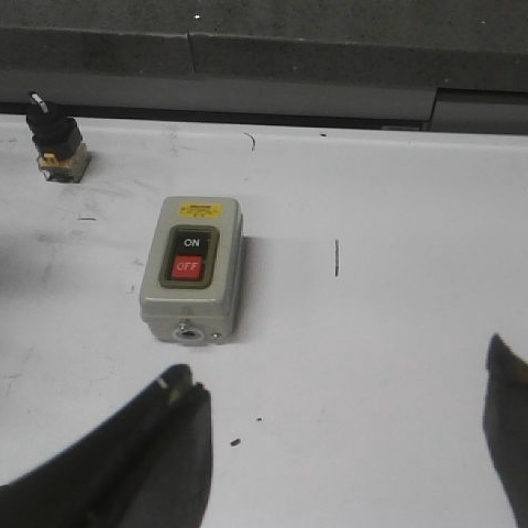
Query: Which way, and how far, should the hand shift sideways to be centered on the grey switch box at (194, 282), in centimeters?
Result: left: 9.3 cm
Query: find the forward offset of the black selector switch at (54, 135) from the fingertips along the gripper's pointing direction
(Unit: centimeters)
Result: 33.9 cm
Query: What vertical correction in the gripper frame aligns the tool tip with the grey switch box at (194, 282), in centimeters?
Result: down: 6.9 cm
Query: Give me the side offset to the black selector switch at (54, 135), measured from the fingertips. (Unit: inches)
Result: left: 9.0 in
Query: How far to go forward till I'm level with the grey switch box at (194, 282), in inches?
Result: 8.6 in
